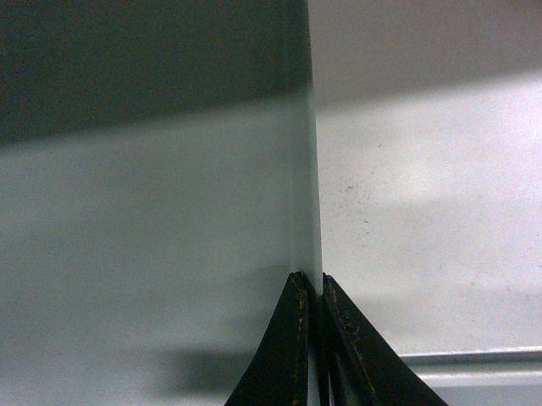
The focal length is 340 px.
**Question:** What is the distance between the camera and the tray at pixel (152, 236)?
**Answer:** Somewhere near 0.118 meters.

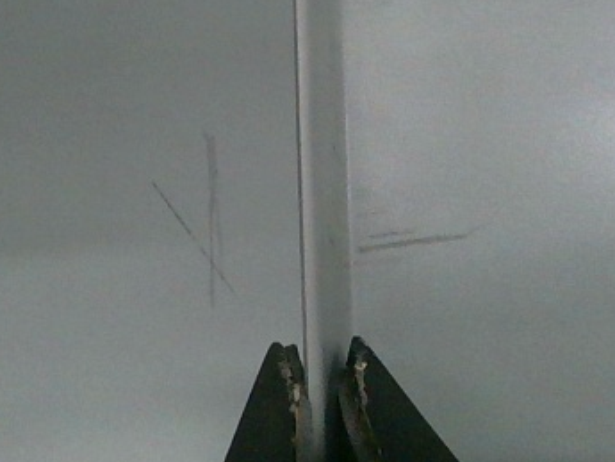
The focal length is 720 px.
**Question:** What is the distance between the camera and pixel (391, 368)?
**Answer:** Somewhere near 0.115 meters.

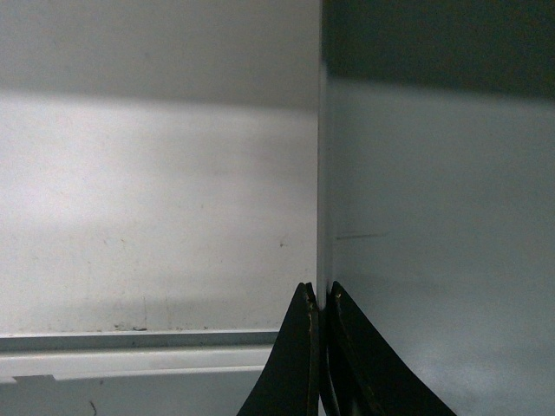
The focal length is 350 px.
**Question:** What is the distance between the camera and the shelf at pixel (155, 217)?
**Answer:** Somewhere near 0.188 meters.

